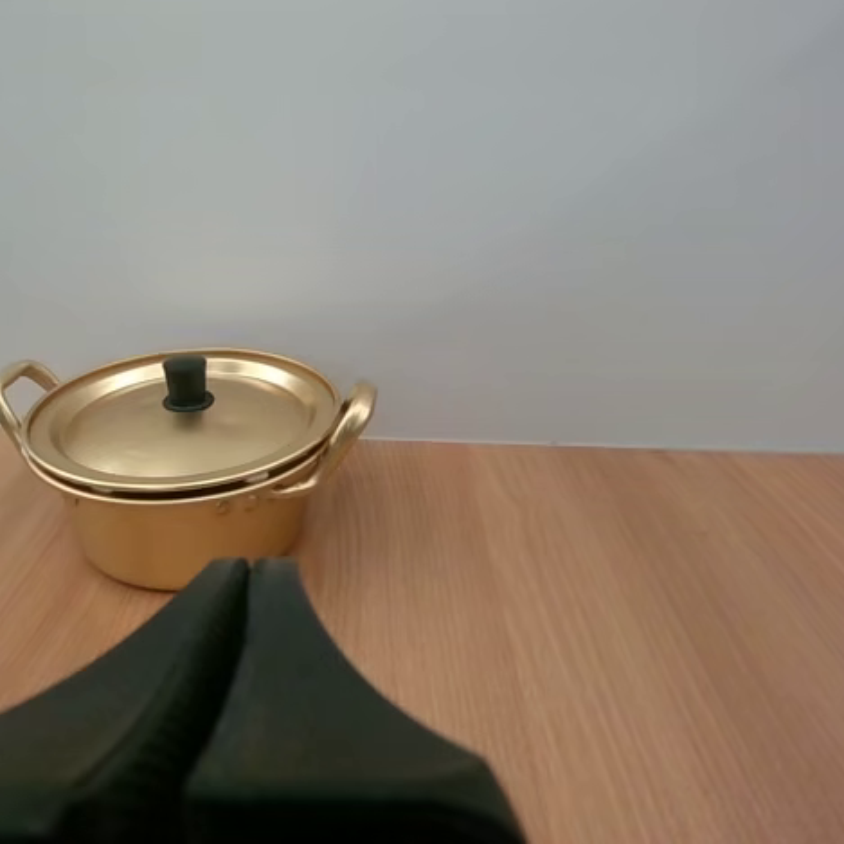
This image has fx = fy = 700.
| the lid long side (inches) | 6 |
| estimated depth of the lid (inches) | 14 |
